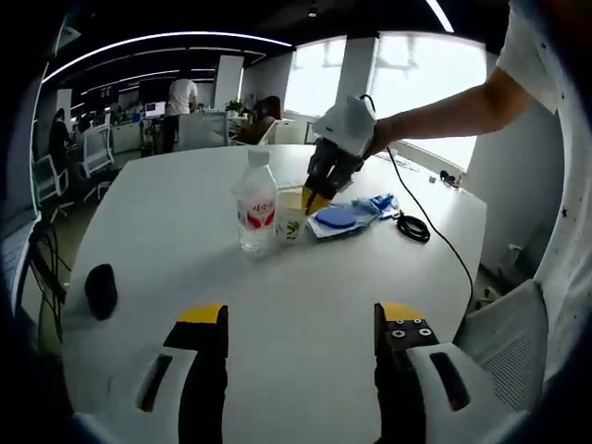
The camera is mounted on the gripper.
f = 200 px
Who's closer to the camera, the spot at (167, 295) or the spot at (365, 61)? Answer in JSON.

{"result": "spot at (167, 295)"}

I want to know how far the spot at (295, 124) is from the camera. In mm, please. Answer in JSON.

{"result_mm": 3553}

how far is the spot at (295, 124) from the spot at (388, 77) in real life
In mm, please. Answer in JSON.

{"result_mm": 2043}

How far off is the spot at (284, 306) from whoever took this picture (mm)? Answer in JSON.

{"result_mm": 255}

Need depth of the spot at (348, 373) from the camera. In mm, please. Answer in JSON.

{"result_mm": 178}

